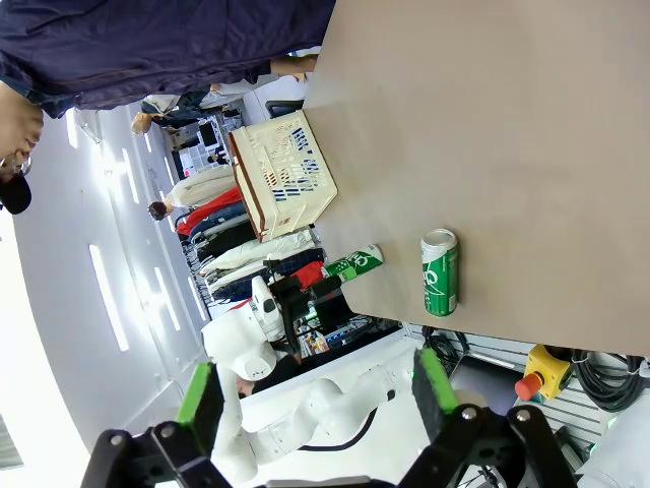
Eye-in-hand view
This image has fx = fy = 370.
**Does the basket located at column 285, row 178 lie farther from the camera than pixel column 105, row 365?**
No.

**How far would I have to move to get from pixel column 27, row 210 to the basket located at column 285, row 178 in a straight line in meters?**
Close to 2.43 metres.

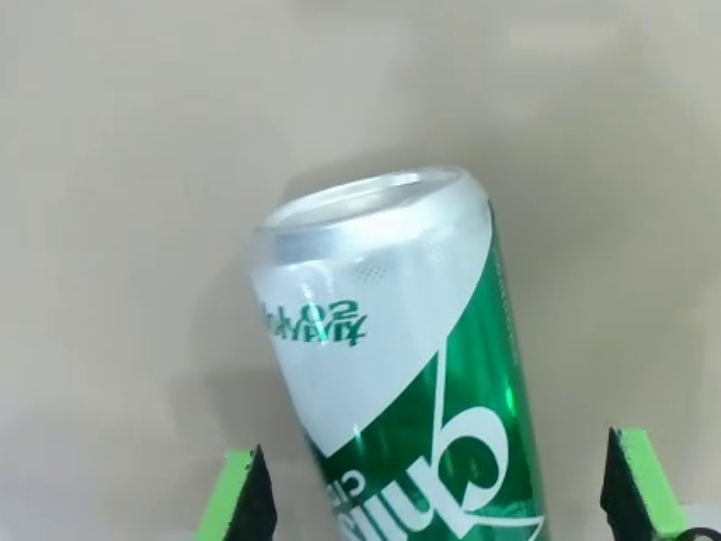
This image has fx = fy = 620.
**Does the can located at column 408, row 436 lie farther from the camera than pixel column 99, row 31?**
No.

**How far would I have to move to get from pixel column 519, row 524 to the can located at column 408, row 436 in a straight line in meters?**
Close to 0.04 metres.

